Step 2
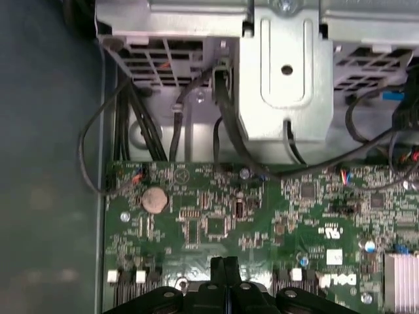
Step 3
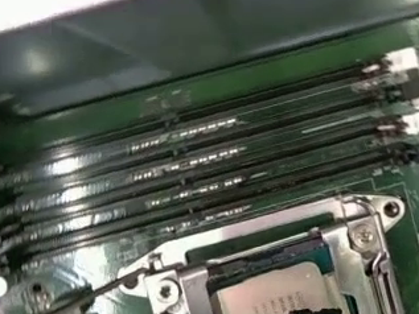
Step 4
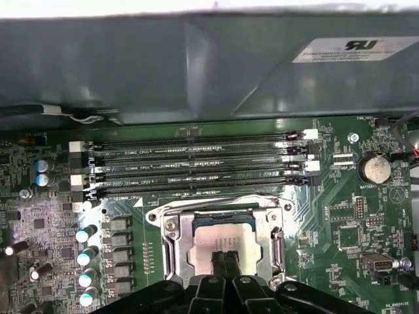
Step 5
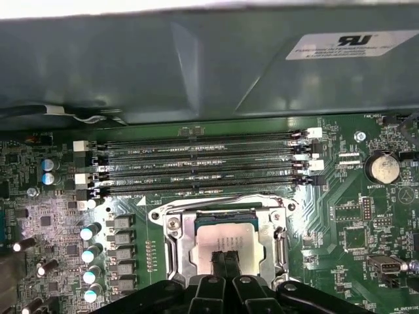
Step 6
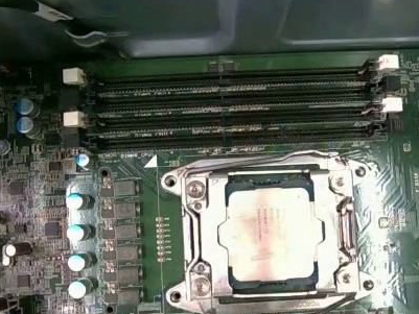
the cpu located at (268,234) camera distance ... 194 mm
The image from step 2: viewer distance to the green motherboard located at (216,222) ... 209 mm
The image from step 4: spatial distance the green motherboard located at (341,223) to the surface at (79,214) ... 185 mm
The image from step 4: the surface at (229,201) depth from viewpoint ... 180 mm
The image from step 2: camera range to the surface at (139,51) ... 153 mm
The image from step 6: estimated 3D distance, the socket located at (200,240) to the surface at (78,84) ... 93 mm
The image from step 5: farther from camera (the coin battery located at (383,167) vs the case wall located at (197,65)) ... the coin battery
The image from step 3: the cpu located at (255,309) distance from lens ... 179 mm
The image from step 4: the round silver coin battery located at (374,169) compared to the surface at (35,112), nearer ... the surface at (35,112)
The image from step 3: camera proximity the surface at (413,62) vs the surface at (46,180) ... the surface at (413,62)
